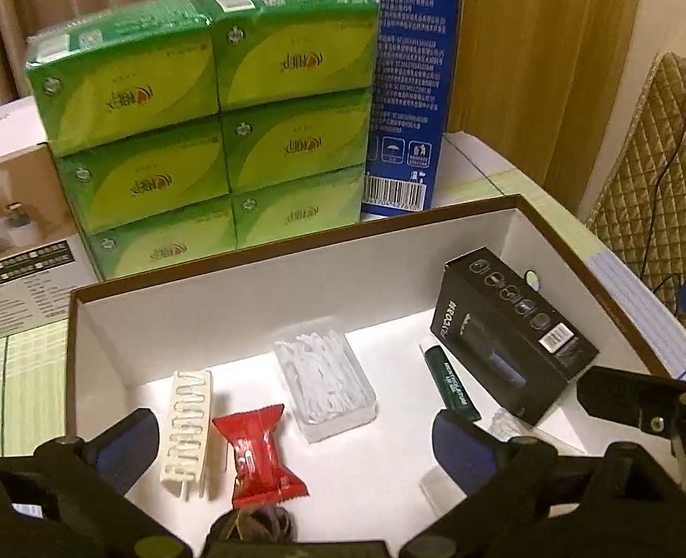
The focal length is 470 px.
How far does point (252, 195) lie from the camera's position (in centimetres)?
40.0

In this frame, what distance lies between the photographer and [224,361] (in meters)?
0.357

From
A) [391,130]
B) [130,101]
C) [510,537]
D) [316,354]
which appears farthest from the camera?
[391,130]

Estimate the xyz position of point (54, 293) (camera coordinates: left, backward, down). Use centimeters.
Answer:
(25.6, -36.0, 1.0)

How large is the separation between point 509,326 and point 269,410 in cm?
17.6

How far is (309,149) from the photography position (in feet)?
1.286

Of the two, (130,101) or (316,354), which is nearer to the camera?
(130,101)

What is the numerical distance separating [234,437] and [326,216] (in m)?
0.241

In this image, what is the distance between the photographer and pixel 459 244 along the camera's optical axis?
0.361 meters

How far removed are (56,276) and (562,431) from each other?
44.2cm

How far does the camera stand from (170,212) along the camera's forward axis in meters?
0.371

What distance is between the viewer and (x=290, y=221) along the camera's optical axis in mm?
441

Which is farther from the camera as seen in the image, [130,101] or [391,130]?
[391,130]

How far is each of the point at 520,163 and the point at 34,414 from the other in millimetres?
817

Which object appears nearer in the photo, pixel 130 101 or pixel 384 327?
pixel 130 101

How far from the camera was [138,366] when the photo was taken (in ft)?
1.068

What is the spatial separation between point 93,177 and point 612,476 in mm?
358

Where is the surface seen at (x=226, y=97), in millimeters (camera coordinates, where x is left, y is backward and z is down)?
(83, -321, -136)

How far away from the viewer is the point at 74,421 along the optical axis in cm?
20.6

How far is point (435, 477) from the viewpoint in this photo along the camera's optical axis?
1.003 feet

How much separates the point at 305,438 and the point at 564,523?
0.915 ft

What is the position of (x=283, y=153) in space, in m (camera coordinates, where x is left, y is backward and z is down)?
(0.049, -0.383, -0.106)

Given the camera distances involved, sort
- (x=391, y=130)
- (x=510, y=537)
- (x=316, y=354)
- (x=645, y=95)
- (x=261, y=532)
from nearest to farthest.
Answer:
(x=510, y=537), (x=261, y=532), (x=316, y=354), (x=391, y=130), (x=645, y=95)
